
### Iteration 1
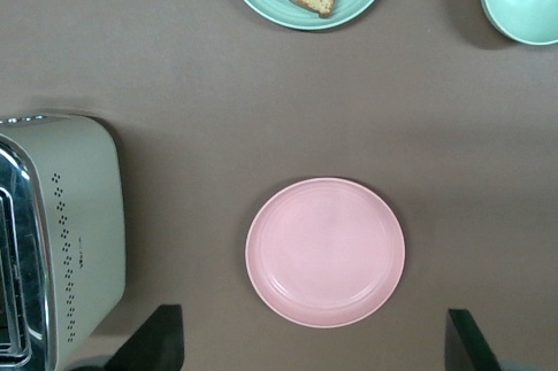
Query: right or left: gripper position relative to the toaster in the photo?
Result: right
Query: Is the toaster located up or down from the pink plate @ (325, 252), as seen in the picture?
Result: up
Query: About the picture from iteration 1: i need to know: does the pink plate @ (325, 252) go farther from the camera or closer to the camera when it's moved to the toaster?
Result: closer

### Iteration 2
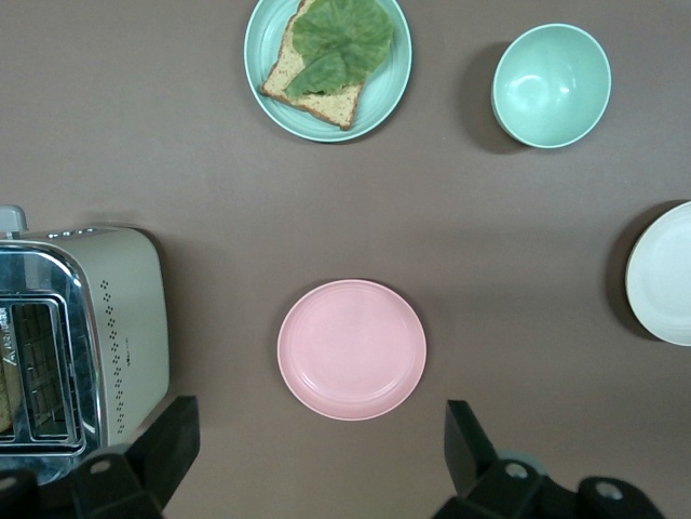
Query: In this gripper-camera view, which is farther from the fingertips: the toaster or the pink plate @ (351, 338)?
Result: the pink plate
